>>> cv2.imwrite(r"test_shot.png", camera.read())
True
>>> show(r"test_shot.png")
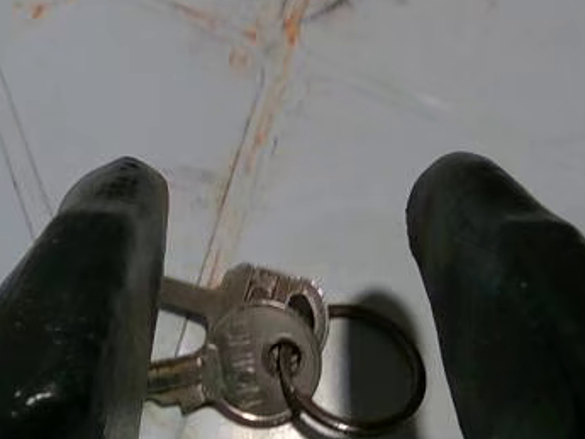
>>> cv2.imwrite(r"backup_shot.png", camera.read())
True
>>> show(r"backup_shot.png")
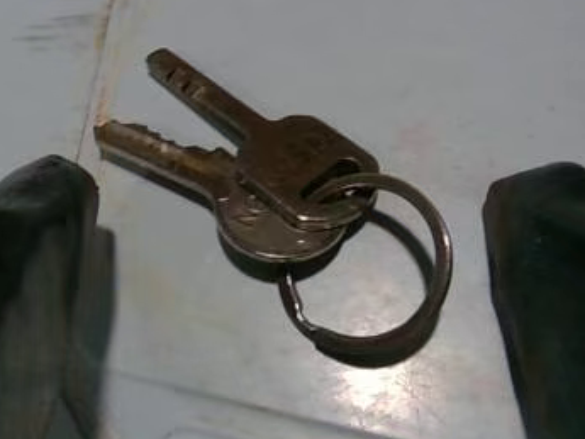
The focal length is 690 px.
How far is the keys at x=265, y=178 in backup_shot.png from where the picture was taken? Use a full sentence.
From the lens, the keys at x=265, y=178 in backup_shot.png is about 4.1 inches away.
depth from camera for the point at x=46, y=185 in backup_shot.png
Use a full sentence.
Looking through the camera, the point at x=46, y=185 in backup_shot.png is about 3.6 inches away.
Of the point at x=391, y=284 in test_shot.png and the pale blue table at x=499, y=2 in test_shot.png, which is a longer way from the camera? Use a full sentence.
Measured from the camera, the farther of the point at x=391, y=284 in test_shot.png and the pale blue table at x=499, y=2 in test_shot.png is the pale blue table at x=499, y=2 in test_shot.png.
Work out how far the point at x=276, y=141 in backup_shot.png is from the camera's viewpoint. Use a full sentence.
The point at x=276, y=141 in backup_shot.png appears at a camera distance of 4.3 inches.
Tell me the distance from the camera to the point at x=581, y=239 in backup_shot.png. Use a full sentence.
The point at x=581, y=239 in backup_shot.png lies at roughly 3.2 inches from the camera.
